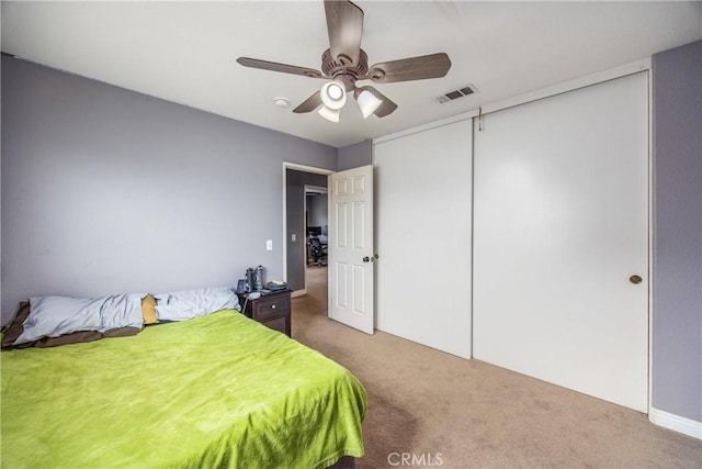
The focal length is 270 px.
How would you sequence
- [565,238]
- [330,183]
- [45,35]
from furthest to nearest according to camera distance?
[330,183] → [565,238] → [45,35]

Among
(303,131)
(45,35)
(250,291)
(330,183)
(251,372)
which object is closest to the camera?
(251,372)

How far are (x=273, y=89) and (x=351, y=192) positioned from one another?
1.58 metres

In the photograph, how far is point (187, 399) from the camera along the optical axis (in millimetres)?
1175

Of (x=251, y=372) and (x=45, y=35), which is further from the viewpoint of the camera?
(x=45, y=35)

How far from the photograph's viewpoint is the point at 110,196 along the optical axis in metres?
2.16

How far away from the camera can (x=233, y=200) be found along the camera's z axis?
2846mm

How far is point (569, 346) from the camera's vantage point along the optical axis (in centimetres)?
220

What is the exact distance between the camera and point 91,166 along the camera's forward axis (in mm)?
2088

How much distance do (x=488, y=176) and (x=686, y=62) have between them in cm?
130

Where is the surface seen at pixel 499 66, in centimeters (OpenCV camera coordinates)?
(106, -119, 194)

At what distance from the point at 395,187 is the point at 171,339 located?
8.53 ft

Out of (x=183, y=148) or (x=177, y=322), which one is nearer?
(x=177, y=322)

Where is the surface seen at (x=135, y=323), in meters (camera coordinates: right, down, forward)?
(-1.56, 0.64, 1.97)

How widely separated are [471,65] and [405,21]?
0.69m

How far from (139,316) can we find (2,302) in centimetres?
79

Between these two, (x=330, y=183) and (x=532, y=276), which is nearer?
(x=532, y=276)

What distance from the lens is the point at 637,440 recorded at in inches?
66.3

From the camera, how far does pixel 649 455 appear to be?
158 cm

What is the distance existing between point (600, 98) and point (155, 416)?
3295mm

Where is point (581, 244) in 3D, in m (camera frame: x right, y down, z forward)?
(1.82, 0.08, 2.14)

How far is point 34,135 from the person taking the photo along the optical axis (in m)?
1.89

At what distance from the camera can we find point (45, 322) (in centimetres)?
171
